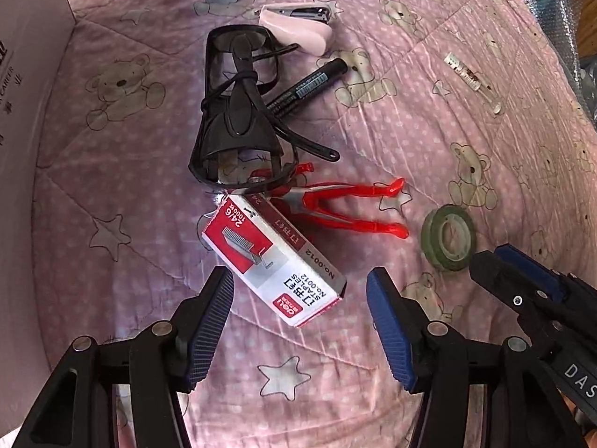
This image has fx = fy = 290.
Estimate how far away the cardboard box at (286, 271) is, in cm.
13.7
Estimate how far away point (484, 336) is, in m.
0.164
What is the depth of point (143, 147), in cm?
15.5
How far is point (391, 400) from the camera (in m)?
0.140
